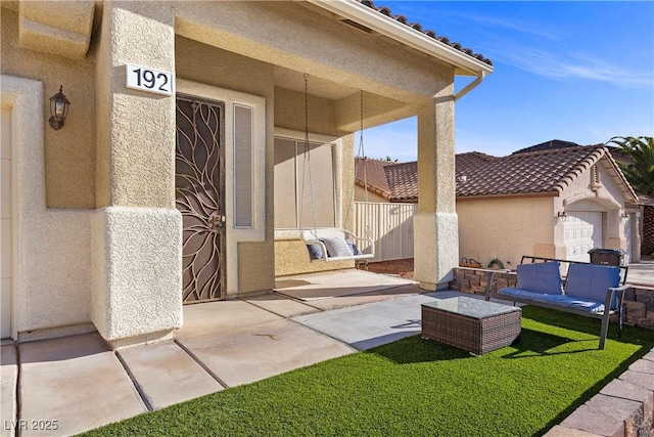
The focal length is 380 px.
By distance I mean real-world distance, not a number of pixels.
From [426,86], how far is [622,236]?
1549cm

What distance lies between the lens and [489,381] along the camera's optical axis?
3.71m

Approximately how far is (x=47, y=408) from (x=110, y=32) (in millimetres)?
3927

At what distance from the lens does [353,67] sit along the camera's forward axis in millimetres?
6668

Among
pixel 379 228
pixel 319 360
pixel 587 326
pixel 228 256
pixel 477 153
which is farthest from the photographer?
pixel 477 153

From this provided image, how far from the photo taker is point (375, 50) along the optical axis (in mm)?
6988

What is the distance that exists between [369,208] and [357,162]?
948 cm

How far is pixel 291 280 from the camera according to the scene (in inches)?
365

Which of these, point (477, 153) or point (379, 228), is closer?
point (379, 228)

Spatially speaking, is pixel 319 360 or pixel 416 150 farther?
pixel 416 150

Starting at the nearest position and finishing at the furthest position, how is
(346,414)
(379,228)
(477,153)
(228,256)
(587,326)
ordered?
(346,414) < (587,326) < (228,256) < (379,228) < (477,153)

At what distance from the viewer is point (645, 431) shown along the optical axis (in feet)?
10.3

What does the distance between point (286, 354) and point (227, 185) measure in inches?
158

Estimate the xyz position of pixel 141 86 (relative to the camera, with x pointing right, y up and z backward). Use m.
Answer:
(-2.21, 1.57, -4.51)

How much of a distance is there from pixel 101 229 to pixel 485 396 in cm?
446

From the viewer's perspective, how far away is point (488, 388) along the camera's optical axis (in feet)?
11.7

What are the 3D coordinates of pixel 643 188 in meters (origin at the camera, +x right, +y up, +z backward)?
(18.26, 1.71, -21.81)

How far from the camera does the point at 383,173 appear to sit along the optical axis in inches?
932

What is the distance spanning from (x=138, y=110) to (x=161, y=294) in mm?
2251

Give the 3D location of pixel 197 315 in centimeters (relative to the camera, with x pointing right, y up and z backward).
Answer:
(-208, -157, -609)

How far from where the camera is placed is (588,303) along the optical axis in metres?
5.01

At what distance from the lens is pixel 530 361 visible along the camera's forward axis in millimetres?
4242
